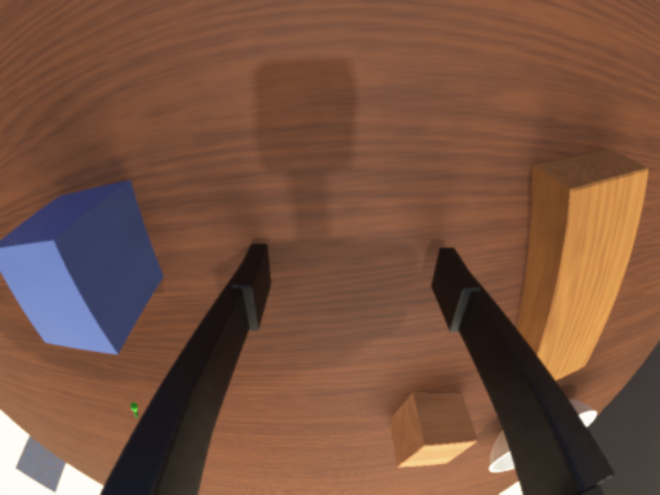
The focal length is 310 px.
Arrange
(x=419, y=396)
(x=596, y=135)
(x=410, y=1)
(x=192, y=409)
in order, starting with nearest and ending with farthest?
(x=192, y=409), (x=410, y=1), (x=596, y=135), (x=419, y=396)

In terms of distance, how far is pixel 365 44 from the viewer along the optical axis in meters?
0.089

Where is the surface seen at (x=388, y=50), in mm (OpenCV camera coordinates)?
(20, -68, 90)

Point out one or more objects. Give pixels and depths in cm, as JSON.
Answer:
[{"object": "block", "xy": [578, 253], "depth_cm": 10.2}, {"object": "cube", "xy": [83, 267], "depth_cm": 8.1}]

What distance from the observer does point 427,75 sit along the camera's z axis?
95 mm

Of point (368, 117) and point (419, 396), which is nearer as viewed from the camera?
point (368, 117)

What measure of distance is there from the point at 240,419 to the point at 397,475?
24.6 centimetres

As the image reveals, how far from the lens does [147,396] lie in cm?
20.4

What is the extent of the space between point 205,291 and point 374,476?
0.340m

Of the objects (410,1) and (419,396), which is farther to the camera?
(419,396)

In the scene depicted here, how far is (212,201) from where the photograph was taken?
119 millimetres

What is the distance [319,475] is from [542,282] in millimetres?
335

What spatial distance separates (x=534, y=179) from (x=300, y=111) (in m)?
0.103

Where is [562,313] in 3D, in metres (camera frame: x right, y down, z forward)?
(0.118, 0.034, 0.122)

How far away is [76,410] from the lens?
24.6 cm

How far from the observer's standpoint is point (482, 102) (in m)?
0.099

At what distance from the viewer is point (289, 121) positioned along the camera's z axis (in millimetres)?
103

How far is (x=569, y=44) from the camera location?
0.081 meters
